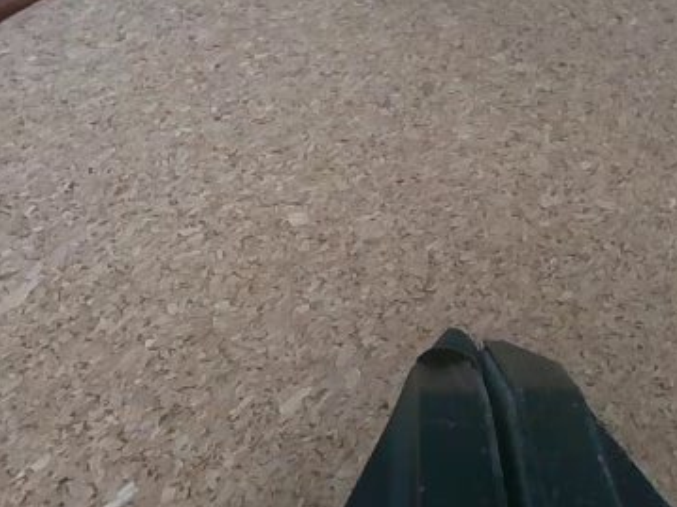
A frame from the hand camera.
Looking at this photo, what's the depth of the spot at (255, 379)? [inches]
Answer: roughly 4.2 inches
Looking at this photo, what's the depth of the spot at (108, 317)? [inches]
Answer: roughly 4.6 inches
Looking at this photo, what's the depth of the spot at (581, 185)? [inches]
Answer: roughly 5.1 inches
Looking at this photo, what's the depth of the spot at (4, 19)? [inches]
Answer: roughly 7.2 inches
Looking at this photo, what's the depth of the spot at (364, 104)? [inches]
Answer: roughly 5.9 inches
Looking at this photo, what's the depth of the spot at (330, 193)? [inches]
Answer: roughly 5.2 inches
